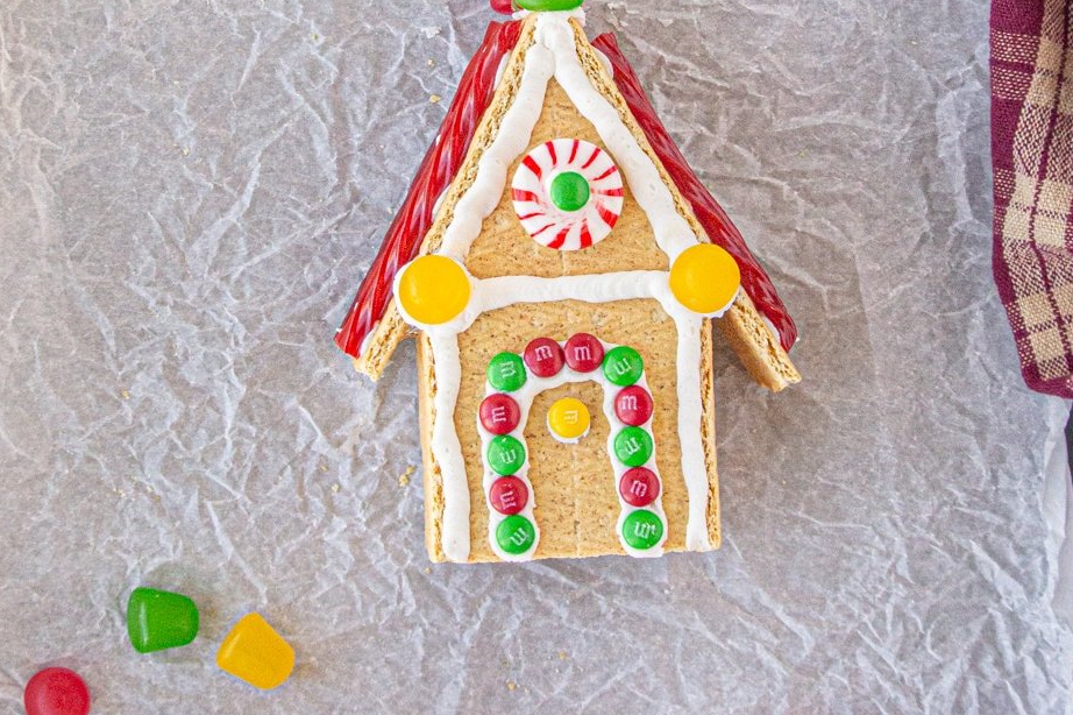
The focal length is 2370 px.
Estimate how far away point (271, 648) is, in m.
0.56
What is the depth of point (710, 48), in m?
0.59
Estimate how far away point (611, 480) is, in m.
0.53
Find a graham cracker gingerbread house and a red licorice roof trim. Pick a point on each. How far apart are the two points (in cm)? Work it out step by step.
Graham cracker gingerbread house: at (563, 301), depth: about 53.0 cm
Red licorice roof trim: at (430, 183), depth: about 54.6 cm
Difference across the image: about 4.0 cm
Depth difference = 54.6 - 53.0 = 1.6 cm
Straight-line distance = sqrt(difference across the image^2 + depth difference^2) = sqrt(4.0^2 + 1.6^2) = 4.3 cm
